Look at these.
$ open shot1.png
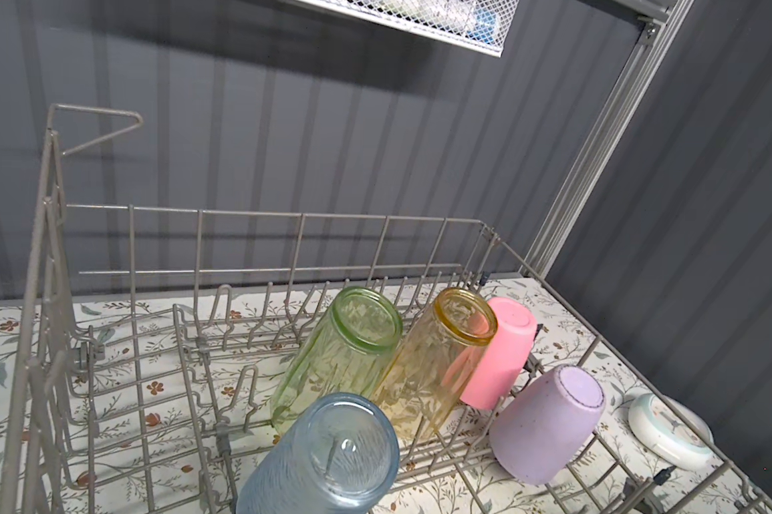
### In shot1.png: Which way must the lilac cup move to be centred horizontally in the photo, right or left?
left

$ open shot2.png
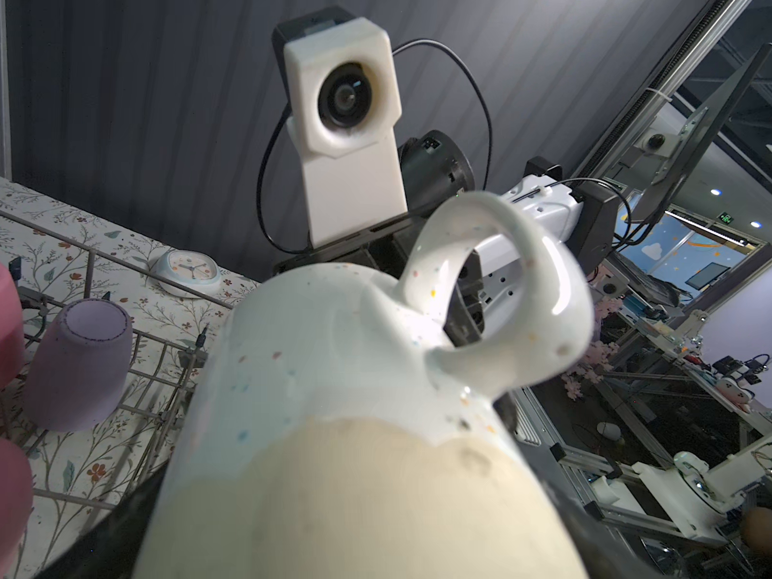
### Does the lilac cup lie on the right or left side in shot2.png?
left

